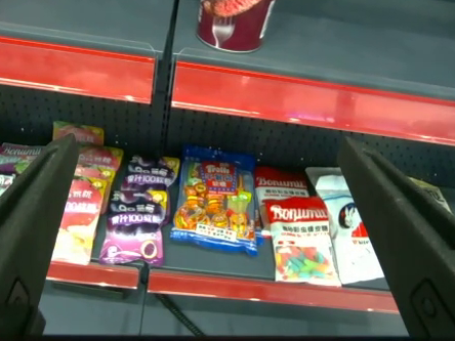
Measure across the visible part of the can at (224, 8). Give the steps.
True size ≈ 6.1 cm
Edge pixels: (200, 6), (269, 13)
Size in pixels = √((269 − 200)² + (13 − 6)²) = 69 px
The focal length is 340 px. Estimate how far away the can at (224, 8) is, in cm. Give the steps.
Distance = focal length × true size ÷ size in pixels = 340 × 6.1 ÷ 69 = 30.1 cm
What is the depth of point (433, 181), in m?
0.829
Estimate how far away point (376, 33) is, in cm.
39.2
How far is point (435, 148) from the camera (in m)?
0.762
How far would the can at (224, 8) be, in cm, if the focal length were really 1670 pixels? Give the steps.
Distance = focal length × true size ÷ size in pixels = 1670 × 6.1 ÷ 69 = 147.6 cm
